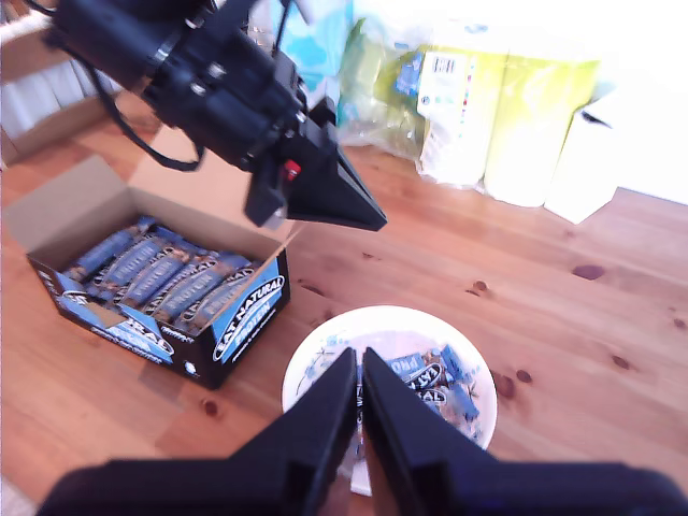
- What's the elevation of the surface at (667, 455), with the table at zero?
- 0.0 centimeters
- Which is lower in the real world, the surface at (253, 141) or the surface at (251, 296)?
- The surface at (251, 296)
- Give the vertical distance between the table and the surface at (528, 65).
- 19.7 centimeters
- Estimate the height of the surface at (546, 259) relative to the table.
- 0.0 centimeters
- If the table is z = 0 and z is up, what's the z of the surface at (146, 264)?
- 4.6 centimeters
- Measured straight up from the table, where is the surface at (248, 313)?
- 5.3 centimeters
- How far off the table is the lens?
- 42.0 centimeters
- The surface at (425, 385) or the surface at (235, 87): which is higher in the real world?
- The surface at (235, 87)
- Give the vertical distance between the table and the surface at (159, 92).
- 32.5 centimeters
